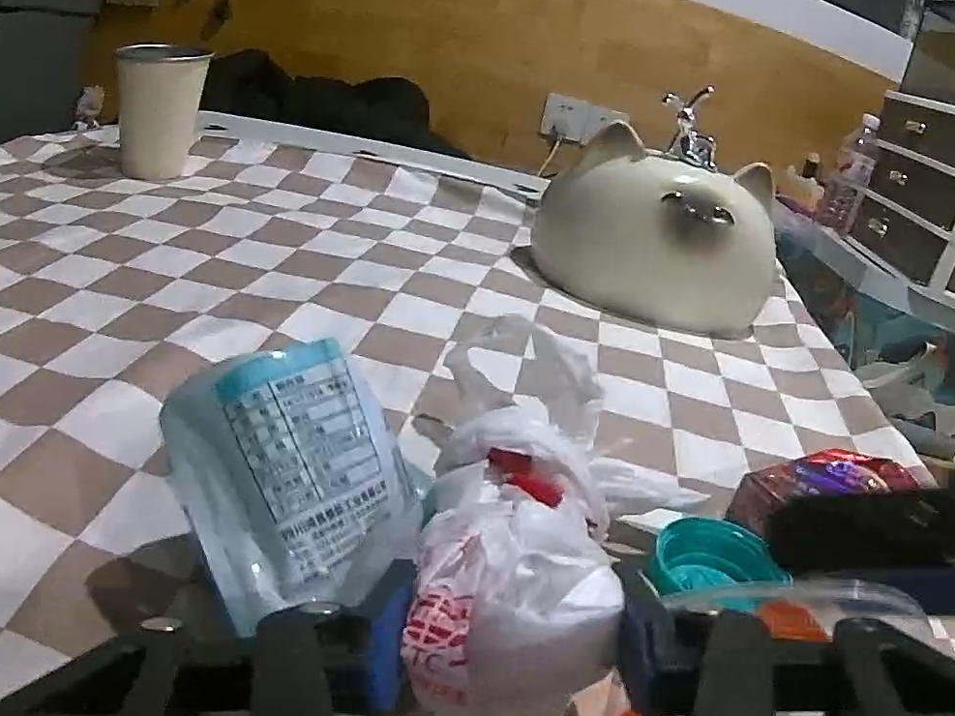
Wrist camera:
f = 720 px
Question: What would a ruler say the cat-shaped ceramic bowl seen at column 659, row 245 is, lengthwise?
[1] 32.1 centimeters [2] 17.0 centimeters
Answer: [2]

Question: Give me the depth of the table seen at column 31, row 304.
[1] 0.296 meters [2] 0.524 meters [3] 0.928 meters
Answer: [1]

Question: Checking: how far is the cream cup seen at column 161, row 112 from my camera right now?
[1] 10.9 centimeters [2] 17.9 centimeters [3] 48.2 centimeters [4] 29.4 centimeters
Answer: [3]

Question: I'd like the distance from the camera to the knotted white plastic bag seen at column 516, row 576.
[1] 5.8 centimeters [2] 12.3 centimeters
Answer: [2]

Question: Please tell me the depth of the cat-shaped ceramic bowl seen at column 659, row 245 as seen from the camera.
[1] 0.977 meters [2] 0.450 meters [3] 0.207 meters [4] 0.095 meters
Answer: [2]

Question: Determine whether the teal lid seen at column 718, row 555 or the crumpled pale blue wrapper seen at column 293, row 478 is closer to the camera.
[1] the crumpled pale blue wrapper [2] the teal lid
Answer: [1]

